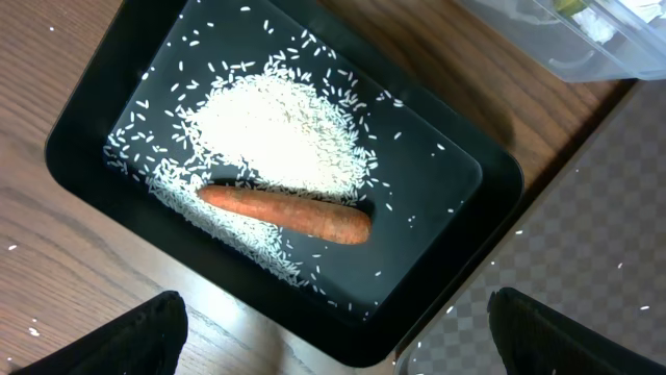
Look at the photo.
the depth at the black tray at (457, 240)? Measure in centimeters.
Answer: 25.1cm
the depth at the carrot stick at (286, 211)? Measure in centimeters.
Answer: 24.1cm
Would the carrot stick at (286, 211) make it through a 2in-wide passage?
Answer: yep
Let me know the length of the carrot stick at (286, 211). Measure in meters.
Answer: 0.130m
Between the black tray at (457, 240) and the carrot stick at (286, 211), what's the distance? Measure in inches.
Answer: 5.0in
